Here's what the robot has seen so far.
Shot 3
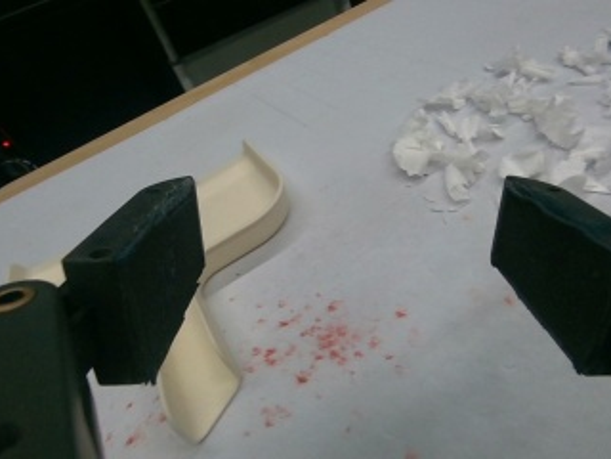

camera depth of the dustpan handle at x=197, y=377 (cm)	18
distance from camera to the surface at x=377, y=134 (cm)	29
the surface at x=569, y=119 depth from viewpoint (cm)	24
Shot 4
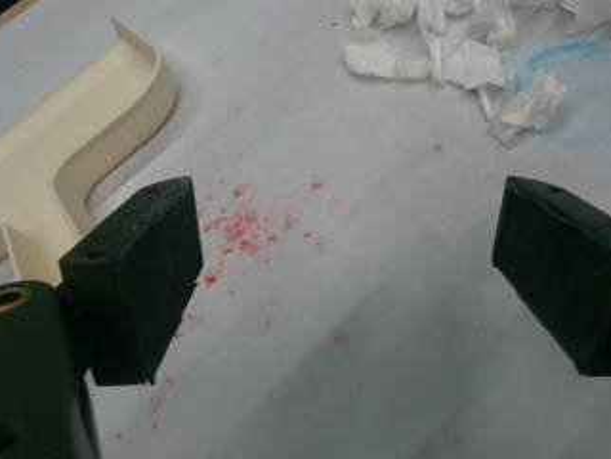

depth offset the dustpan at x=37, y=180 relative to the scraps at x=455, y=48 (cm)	5
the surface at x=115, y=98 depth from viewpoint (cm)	23
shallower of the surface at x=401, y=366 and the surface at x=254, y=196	surface at x=401, y=366
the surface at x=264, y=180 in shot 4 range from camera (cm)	16
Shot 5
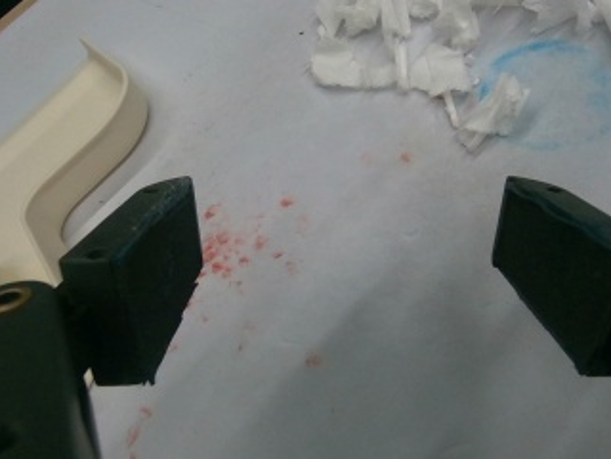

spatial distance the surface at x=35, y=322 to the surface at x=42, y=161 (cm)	19
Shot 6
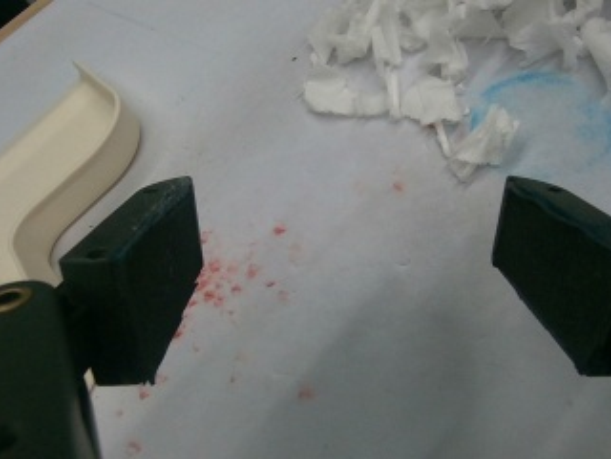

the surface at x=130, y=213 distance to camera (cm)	9
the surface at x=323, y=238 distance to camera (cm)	14
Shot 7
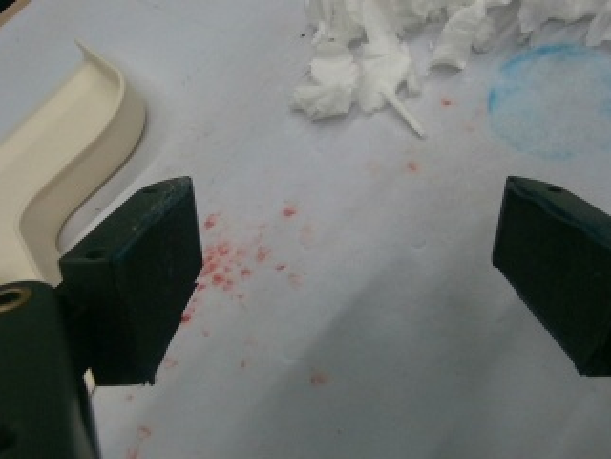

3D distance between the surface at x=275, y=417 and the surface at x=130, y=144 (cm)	14
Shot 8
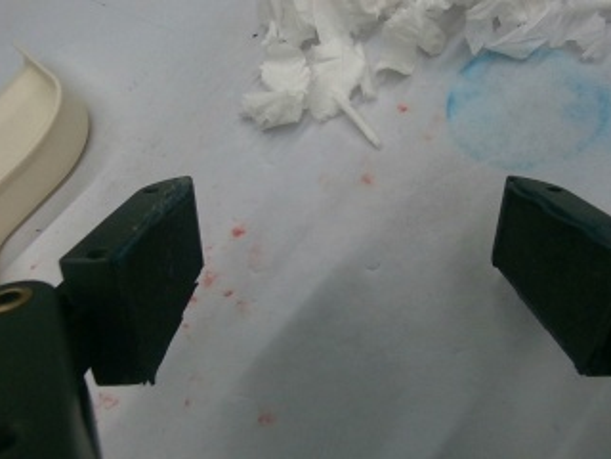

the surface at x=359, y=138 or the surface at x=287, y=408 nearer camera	surface at x=287, y=408
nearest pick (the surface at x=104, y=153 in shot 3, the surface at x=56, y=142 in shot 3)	surface at x=104, y=153 in shot 3
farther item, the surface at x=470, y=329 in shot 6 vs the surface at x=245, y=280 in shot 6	surface at x=245, y=280 in shot 6
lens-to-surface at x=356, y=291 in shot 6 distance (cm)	13
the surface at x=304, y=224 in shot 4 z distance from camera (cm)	15
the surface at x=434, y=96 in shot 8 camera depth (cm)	14
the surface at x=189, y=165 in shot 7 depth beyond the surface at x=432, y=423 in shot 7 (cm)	8
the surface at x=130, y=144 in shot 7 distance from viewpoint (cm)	19
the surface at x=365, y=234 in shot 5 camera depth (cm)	14
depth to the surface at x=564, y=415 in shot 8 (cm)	9
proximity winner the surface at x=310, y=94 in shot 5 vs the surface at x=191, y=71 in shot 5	surface at x=310, y=94 in shot 5
